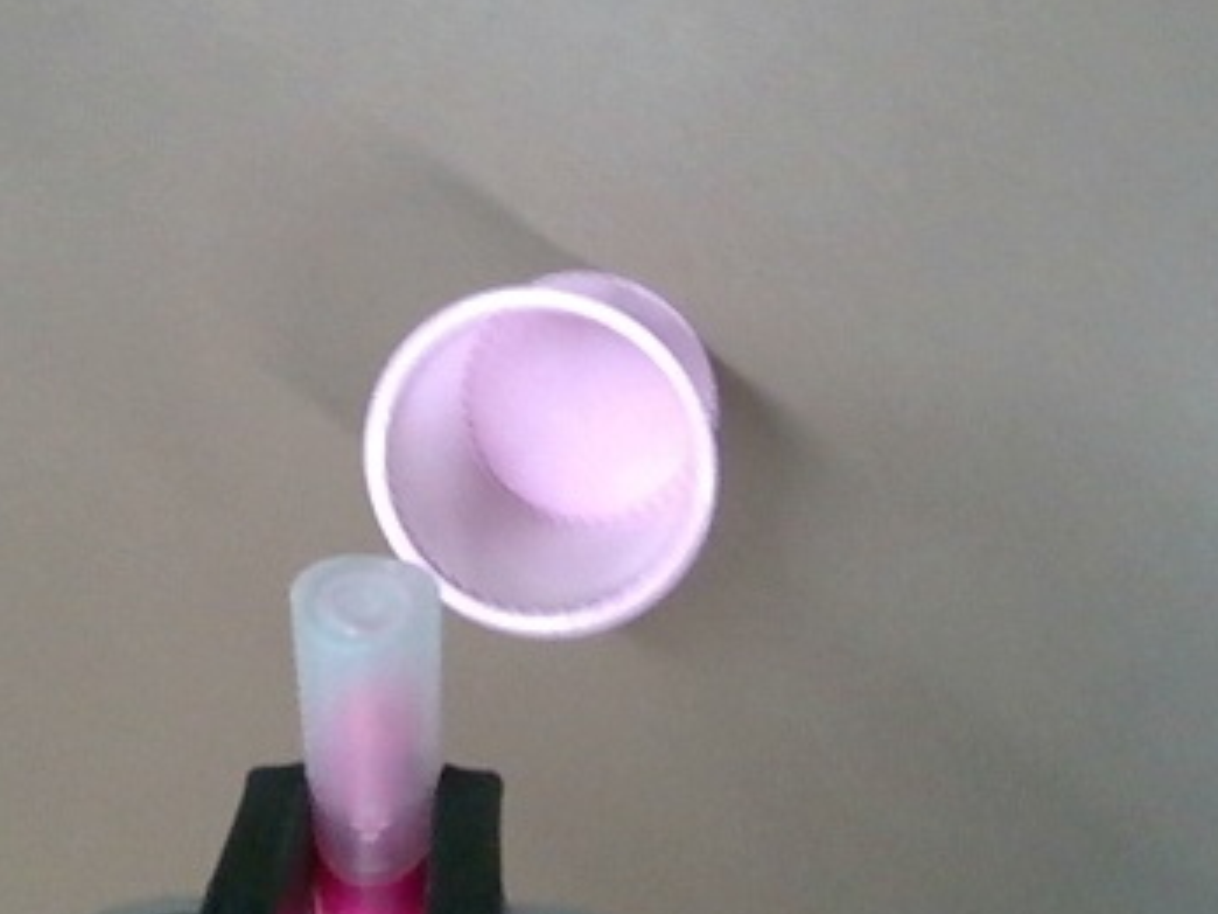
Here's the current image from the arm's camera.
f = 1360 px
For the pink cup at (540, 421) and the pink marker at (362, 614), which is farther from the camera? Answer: The pink cup.
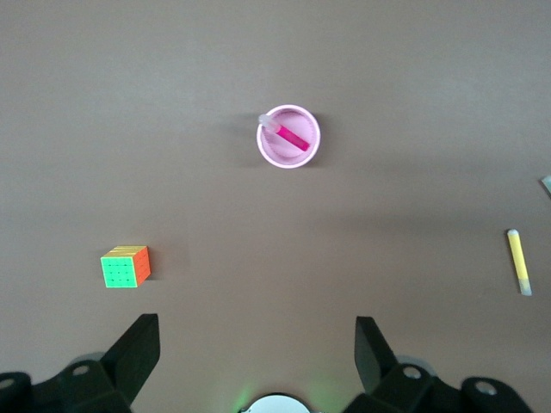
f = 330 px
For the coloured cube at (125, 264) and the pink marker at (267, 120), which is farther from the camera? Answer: The coloured cube.
